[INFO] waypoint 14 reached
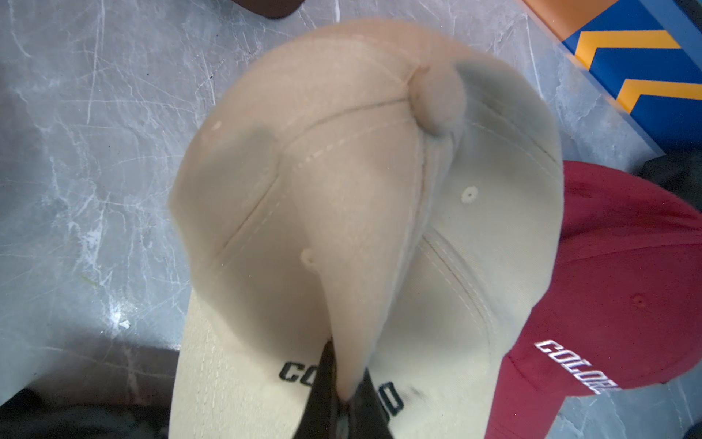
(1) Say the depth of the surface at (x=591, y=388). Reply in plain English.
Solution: As far as I can tell, the surface at (x=591, y=388) is 18.1 cm from the camera.
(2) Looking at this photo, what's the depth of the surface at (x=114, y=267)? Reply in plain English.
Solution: Relative to the camera, the surface at (x=114, y=267) sits at a depth of 20.1 cm.
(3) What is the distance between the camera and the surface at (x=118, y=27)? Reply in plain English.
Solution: Relative to the camera, the surface at (x=118, y=27) sits at a depth of 21.4 cm.
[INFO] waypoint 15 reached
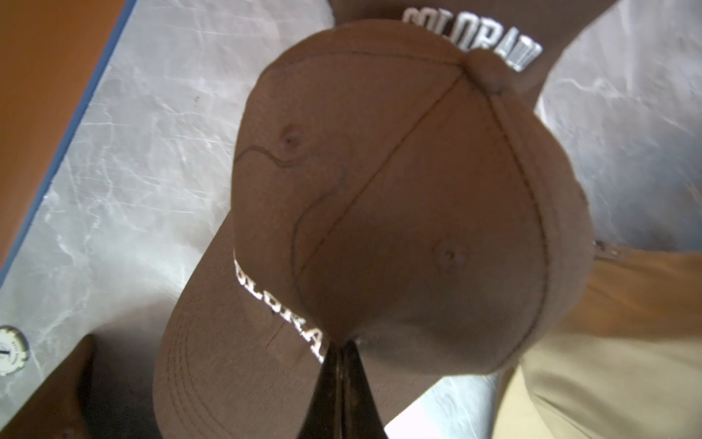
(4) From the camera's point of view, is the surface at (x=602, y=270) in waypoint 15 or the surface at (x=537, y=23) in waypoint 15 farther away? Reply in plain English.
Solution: Comparing the surface at (x=537, y=23) in waypoint 15 with the surface at (x=602, y=270) in waypoint 15, the object at greater depth is the surface at (x=602, y=270) in waypoint 15.
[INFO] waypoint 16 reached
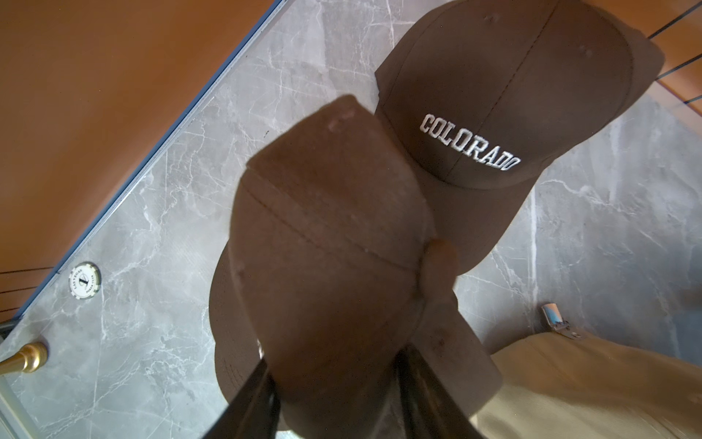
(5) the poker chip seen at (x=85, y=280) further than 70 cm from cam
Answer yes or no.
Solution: No
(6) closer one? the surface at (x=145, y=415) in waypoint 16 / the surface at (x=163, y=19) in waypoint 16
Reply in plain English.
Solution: Measured from the camera, the closer of the surface at (x=145, y=415) in waypoint 16 and the surface at (x=163, y=19) in waypoint 16 is the surface at (x=163, y=19) in waypoint 16.
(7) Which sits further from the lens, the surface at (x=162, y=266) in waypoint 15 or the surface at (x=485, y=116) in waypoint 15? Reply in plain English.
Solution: Of the surface at (x=485, y=116) in waypoint 15 and the surface at (x=162, y=266) in waypoint 15, the more distant from the viewpoint is the surface at (x=162, y=266) in waypoint 15.
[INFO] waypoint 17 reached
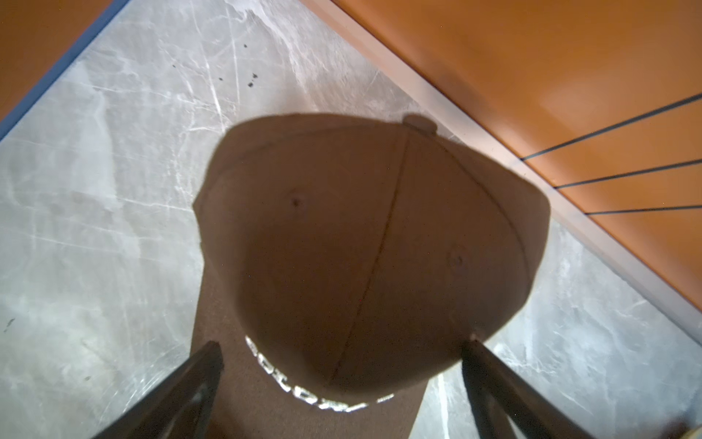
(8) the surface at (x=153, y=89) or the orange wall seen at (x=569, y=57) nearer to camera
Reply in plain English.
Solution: Looking at the surface at (x=153, y=89) and the orange wall seen at (x=569, y=57), the camera sits closer to the orange wall seen at (x=569, y=57).
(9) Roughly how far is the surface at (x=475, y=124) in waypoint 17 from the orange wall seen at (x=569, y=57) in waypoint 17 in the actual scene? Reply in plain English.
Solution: The direct distance between the surface at (x=475, y=124) in waypoint 17 and the orange wall seen at (x=569, y=57) in waypoint 17 works out to 7.4 cm.
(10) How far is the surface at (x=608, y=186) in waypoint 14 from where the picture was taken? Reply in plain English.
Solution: The photo places the surface at (x=608, y=186) in waypoint 14 at a depth of 19.6 cm.
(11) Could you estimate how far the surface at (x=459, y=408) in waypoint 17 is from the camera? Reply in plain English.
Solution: Along the camera's viewing axis, the surface at (x=459, y=408) in waypoint 17 is 17.7 cm out.
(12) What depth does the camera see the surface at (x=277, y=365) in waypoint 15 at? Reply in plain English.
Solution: Along the camera's viewing axis, the surface at (x=277, y=365) in waypoint 15 is 12.6 cm out.
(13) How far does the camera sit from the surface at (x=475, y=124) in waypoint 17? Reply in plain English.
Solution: Measured from the camera, the surface at (x=475, y=124) in waypoint 17 is 20.6 cm away.
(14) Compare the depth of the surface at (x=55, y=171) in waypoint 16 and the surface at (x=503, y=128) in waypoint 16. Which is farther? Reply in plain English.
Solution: Between the surface at (x=55, y=171) in waypoint 16 and the surface at (x=503, y=128) in waypoint 16, the more distant from the lens is the surface at (x=55, y=171) in waypoint 16.
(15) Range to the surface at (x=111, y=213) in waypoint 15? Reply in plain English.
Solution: The estimated depth of the surface at (x=111, y=213) in waypoint 15 from the camera is 21.1 cm.
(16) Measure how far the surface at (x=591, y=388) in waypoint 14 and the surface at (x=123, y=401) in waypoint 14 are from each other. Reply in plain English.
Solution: Straight-line distance, the surface at (x=591, y=388) in waypoint 14 to the surface at (x=123, y=401) in waypoint 14: 35.9 cm.
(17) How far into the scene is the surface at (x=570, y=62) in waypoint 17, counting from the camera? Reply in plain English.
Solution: The depth at the surface at (x=570, y=62) in waypoint 17 is 13.5 cm.
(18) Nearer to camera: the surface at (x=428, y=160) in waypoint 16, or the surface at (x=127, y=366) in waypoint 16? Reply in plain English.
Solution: Measured from the camera, the closer of the surface at (x=428, y=160) in waypoint 16 and the surface at (x=127, y=366) in waypoint 16 is the surface at (x=428, y=160) in waypoint 16.
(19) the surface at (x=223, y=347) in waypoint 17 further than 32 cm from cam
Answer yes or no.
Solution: No
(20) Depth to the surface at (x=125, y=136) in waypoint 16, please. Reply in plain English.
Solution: Seen from the camera, the surface at (x=125, y=136) in waypoint 16 lies at a depth of 27.4 cm.
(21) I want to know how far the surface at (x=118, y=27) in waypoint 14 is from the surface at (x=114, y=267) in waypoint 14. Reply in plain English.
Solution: The 3D distance between the surface at (x=118, y=27) in waypoint 14 and the surface at (x=114, y=267) in waypoint 14 comes to 19.5 cm.
